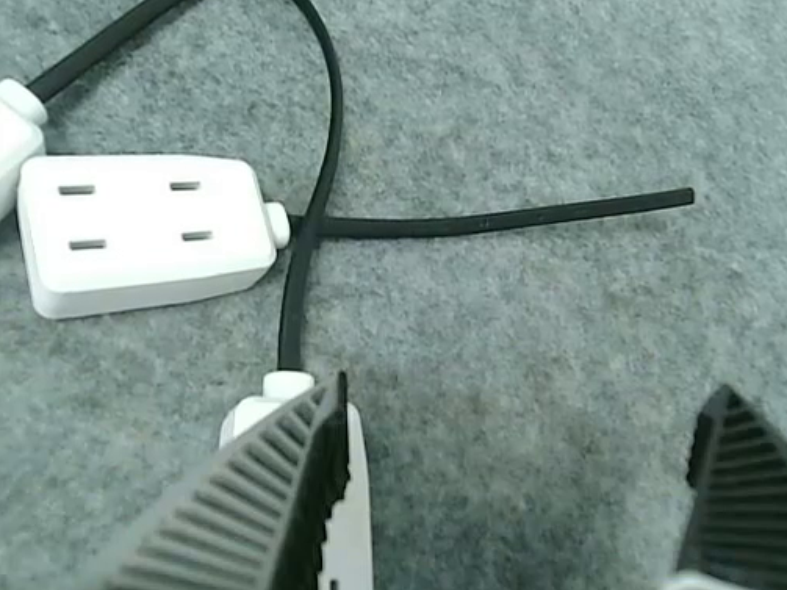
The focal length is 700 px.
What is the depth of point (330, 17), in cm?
21.4
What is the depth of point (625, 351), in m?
0.219
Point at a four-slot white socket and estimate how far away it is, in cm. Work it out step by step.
Position in the image: (141, 235)
Opposite edges: (147, 155), (162, 306)
Apparent size = √((162 − 147)² + (306 − 155)²) = 152 px
Real size ≈ 3.3 cm
Distance = focal length × real size ÷ apparent size = 700 × 3.3 ÷ 152 = 15.2 cm
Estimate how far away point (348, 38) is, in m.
0.214
